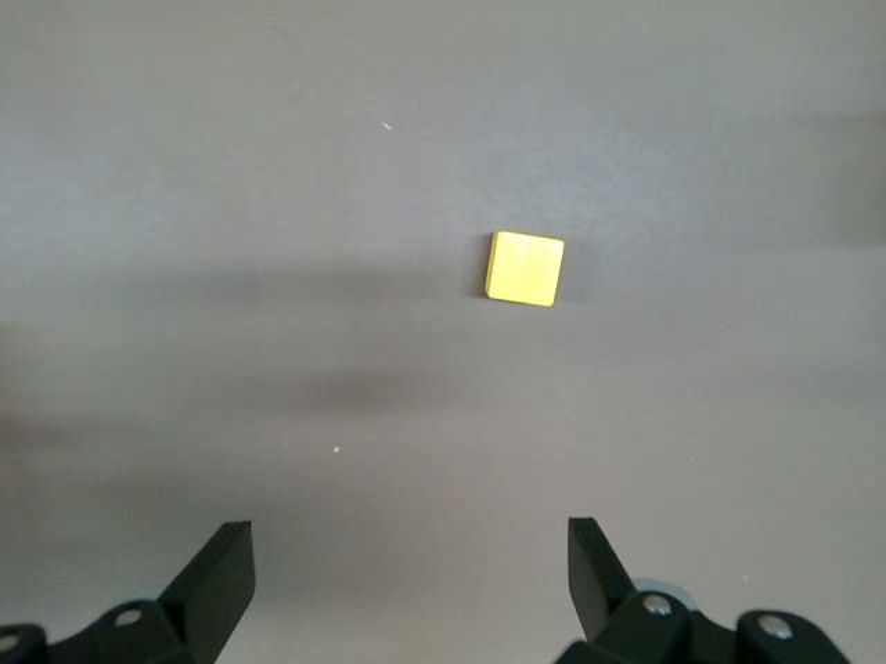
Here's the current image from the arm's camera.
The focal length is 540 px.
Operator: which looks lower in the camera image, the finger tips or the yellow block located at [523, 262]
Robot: The finger tips
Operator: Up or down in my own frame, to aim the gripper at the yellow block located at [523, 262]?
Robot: Up
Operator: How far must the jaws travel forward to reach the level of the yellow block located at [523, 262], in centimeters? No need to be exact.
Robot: About 24cm
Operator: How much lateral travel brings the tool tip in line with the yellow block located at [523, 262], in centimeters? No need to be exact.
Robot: Right 7cm
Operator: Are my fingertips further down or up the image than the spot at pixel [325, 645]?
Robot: Up
